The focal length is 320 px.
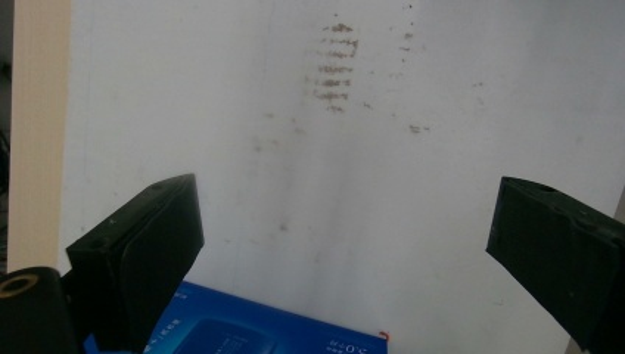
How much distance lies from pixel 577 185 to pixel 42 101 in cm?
52.1

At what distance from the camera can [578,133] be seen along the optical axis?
244mm

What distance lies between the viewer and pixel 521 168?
0.254 metres

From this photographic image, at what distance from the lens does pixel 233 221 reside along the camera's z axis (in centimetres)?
30.4

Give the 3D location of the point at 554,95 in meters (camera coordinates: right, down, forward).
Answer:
(0.186, -0.063, 0.244)

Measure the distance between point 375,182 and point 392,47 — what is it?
4.38 inches

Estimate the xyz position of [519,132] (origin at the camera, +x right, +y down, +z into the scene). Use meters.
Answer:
(0.163, -0.036, 0.251)

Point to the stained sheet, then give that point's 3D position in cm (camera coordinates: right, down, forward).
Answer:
[411, 205], at (8.4, 2.4, 27.3)

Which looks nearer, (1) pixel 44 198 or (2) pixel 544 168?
(2) pixel 544 168

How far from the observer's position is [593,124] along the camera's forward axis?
0.242 metres

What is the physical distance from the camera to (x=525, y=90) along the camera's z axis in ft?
0.810

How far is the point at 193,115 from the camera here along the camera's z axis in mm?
299

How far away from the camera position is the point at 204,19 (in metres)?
0.286

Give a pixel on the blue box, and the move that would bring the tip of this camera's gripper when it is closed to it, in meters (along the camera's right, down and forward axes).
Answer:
(258, 328), offset (-0.056, 0.122, 0.160)

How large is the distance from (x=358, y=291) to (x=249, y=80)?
0.213 meters

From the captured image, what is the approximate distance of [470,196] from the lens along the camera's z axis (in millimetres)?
263

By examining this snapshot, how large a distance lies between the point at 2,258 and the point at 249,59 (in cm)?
136.8

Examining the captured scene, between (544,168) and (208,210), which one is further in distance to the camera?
(208,210)

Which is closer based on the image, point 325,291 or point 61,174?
point 325,291
